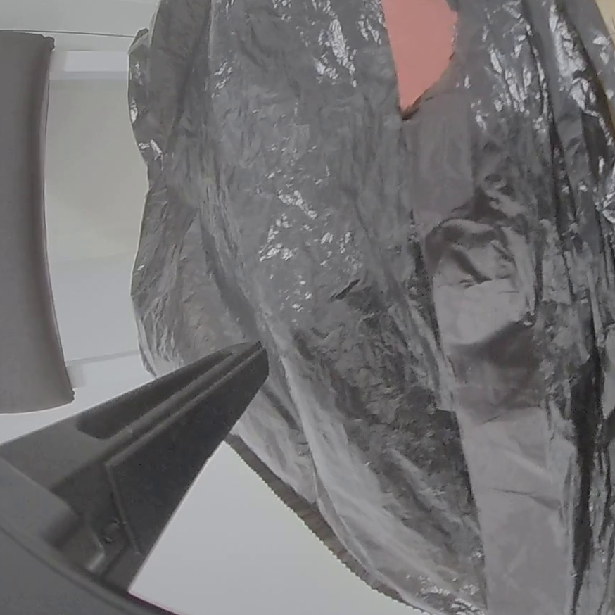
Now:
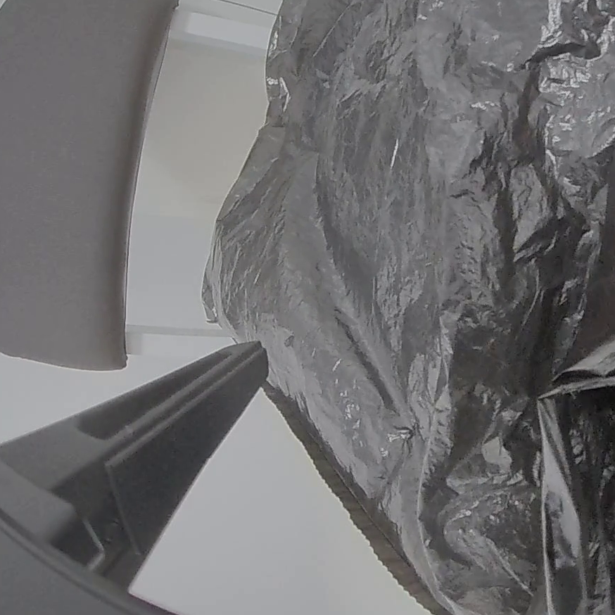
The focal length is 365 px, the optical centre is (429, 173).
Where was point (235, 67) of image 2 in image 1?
[115, 101]
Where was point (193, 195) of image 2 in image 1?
[109, 230]
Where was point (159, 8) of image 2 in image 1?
[37, 52]
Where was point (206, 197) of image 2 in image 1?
[122, 230]
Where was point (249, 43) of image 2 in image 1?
[125, 69]
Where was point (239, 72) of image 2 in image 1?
[124, 99]
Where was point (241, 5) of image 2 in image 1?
[113, 35]
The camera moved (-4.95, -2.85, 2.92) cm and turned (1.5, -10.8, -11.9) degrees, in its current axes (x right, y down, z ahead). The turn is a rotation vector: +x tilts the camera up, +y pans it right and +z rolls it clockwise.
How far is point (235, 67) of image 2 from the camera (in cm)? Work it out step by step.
Same point in image 1: (115, 101)
Lens distortion: too large to triangulate
Depth ≈ 41.7 cm
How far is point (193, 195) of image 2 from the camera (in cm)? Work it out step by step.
Same point in image 1: (109, 230)
Lens distortion: too large to triangulate
Depth ≈ 53.5 cm
